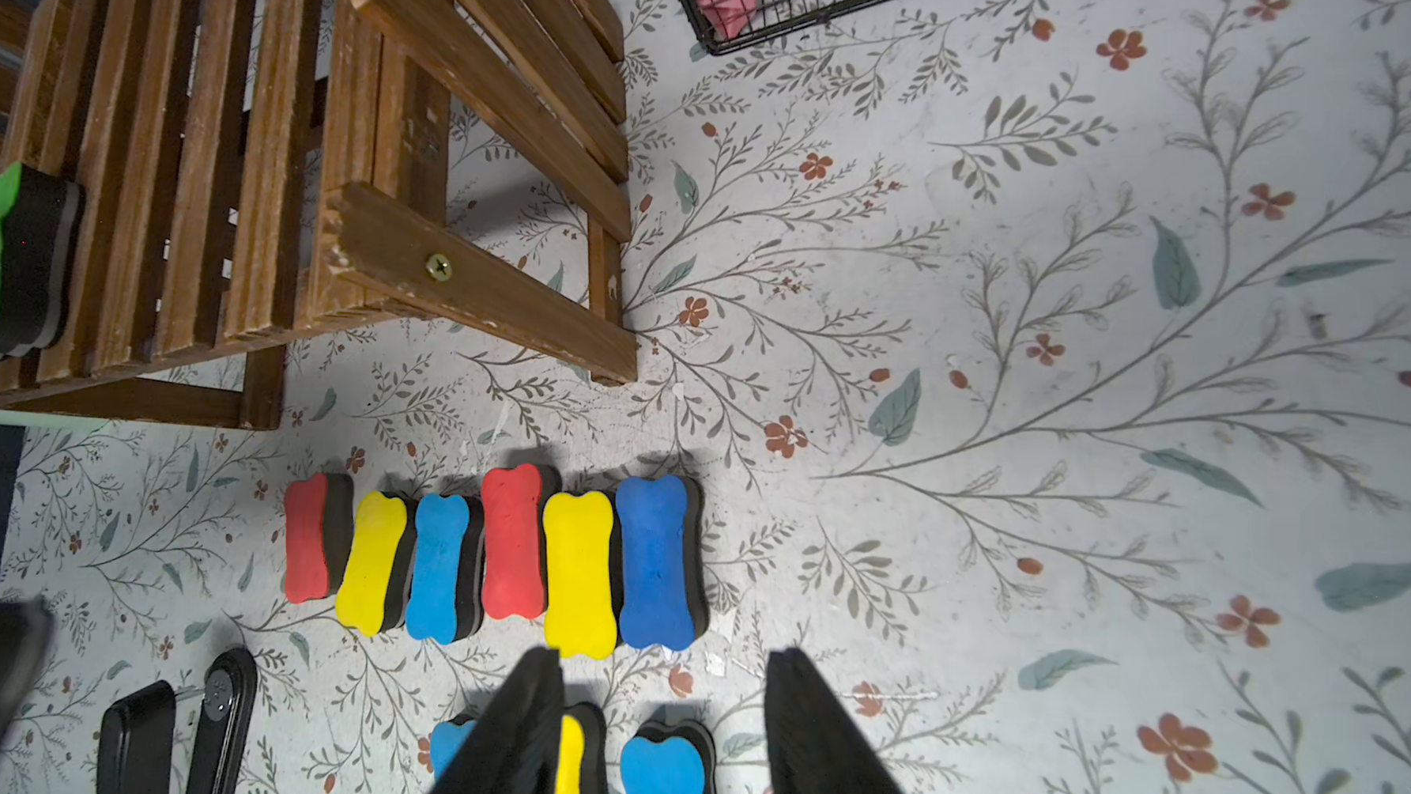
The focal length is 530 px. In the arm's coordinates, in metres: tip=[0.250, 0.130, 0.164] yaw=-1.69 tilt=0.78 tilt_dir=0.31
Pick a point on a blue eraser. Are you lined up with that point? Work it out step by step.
Blue eraser: pixel (662, 616)
Where the gripper would land if lowered vertically: (806, 577)
Gap right in the picture ~ -0.059 m
Gap up in the picture ~ -0.016 m
Picture right, in the arm's axes = (cos(yaw), sin(yaw)) = (cos(-1.69), sin(-1.69)) = (-0.119, -0.993)
Picture up, in the arm's axes = (-sin(yaw), cos(yaw)) = (0.993, -0.119)
Move = gap right * picture right + gap up * picture up = -0.059 * (-0.119, -0.993) + (-0.016) * (0.993, -0.119) = (-0.009, 0.060) m
Goal = tip + move = (0.250, 0.130) + (-0.009, 0.060) = (0.241, 0.190) m
Length of the move = sqrt((-0.009)**2 + 0.060**2) = 0.061 m
Lined up (within 0.02 m)? 0.061 >= 0.02, so no
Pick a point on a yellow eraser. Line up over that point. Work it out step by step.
Yellow eraser: pixel (578, 517)
Where the gripper would land if lowered vertically: (806, 577)
Gap right in the picture ~ -0.105 m
Gap up in the picture ~ 0.023 m
Picture right, in the arm's axes = (cos(yaw), sin(yaw)) = (cos(-1.69), sin(-1.69)) = (-0.119, -0.993)
Picture up, in the arm's axes = (-sin(yaw), cos(yaw)) = (0.993, -0.119)
Move = gap right * picture right + gap up * picture up = -0.105 * (-0.119, -0.993) + 0.023 * (0.993, -0.119) = (0.035, 0.102) m
Goal = tip + move = (0.250, 0.130) + (0.035, 0.102) = (0.285, 0.232) m
Length of the move = sqrt(0.035**2 + 0.102**2) = 0.108 m
Lined up before moving (within 0.02 m)? 0.108 >= 0.02, so no
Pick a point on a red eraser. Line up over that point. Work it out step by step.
Red eraser: pixel (514, 491)
Where the gripper would land if lowered vertically: (806, 577)
Gap right in the picture ~ -0.143 m
Gap up in the picture ~ 0.035 m
Picture right, in the arm's axes = (cos(yaw), sin(yaw)) = (cos(-1.69), sin(-1.69)) = (-0.119, -0.993)
Picture up, in the arm's axes = (-sin(yaw), cos(yaw)) = (0.993, -0.119)
Move = gap right * picture right + gap up * picture up = -0.143 * (-0.119, -0.993) + 0.035 * (0.993, -0.119) = (0.052, 0.138) m
Goal = tip + move = (0.250, 0.130) + (0.052, 0.138) = (0.302, 0.268) m
Length of the move = sqrt(0.052**2 + 0.138**2) = 0.147 m
Lined up before moving (within 0.02 m)? 0.147 >= 0.02, so no
